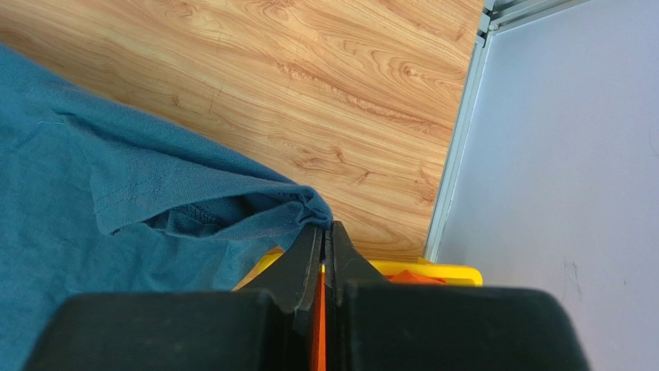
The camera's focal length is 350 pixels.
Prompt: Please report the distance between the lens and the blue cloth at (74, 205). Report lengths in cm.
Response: ~27 centimeters

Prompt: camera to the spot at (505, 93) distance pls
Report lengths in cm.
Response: ~46 centimeters

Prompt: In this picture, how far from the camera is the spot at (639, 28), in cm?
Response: ~34 centimeters

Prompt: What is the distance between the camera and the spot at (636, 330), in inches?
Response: ~11 inches

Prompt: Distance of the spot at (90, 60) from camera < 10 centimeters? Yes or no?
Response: no

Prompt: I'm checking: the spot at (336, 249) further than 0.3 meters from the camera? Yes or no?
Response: no

